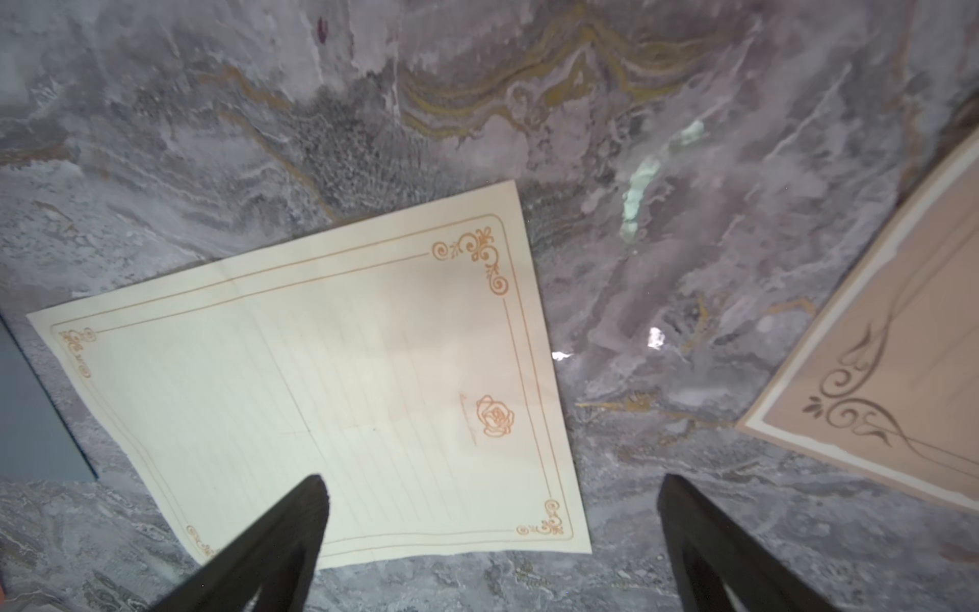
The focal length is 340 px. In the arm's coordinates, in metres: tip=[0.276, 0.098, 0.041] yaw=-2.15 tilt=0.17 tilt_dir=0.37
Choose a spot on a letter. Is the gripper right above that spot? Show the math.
Letter: at (328, 381)
Spot straight below the gripper: (505, 411)
Offset right in the image ≈ -0.070 m
Offset up in the image ≈ 0.005 m
Image right, in the arm's axes = (cos(yaw), sin(yaw)) = (cos(-2.15), sin(-2.15)) = (-0.547, -0.837)
Image up, in the arm's axes = (-sin(yaw), cos(yaw)) = (0.837, -0.547)
Move = offset right * image right + offset up * image up = -0.070 * (-0.547, -0.837) + 0.005 * (0.837, -0.547) = (0.042, 0.056) m
Target = tip + move = (0.276, 0.098) + (0.042, 0.056) = (0.318, 0.154) m
Length of the move = sqrt(0.042^2 + 0.056^2) = 0.070 m
Lined up (within 0.02 m)? 0.070 >= 0.02, so no
